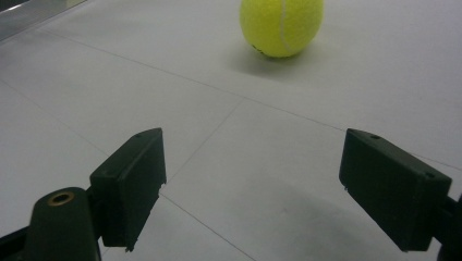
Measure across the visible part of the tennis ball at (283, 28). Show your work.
Real size: about 5.9 cm
Edge pixels: (242, 28), (318, 28)
Size in the image = 318 - 242 = 76 px
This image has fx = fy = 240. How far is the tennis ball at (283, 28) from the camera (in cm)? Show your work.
Depth = focal length * real size / size in the image = 240 * 5.9 / 76 = 18.6 cm
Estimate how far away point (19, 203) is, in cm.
14.8
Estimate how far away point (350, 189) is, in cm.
8.9
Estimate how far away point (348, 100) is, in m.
0.17
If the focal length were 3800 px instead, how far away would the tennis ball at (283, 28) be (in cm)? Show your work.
Depth = focal length * real size / size in the image = 3800 * 5.9 / 76 = 295.0 cm
